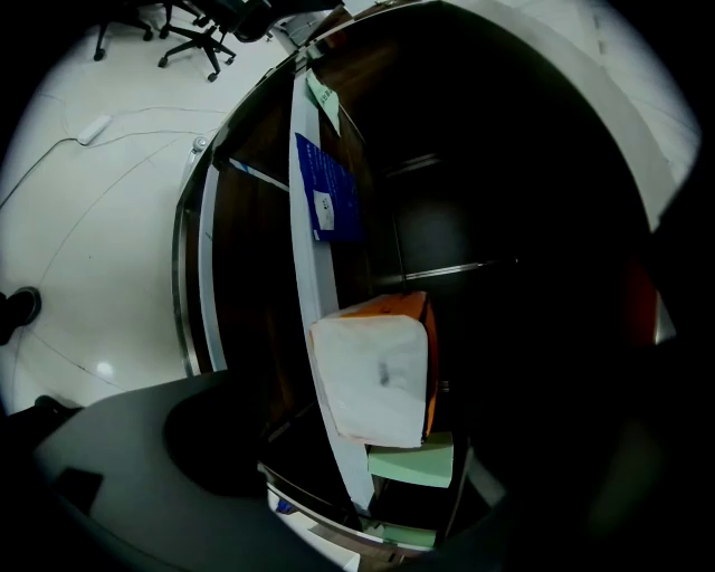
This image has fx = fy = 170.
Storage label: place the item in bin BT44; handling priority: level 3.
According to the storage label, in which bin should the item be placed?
The item should be placed in bin BT44.

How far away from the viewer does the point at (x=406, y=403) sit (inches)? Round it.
3 in

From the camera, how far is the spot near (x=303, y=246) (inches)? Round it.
5 in

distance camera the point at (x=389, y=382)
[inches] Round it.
4 in

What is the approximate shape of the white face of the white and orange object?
Roughly rectangular, with rounded corners

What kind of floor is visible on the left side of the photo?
A pale, smooth, glossy floor

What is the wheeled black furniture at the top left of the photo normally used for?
Sitting on

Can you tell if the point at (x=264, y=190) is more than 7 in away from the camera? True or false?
true

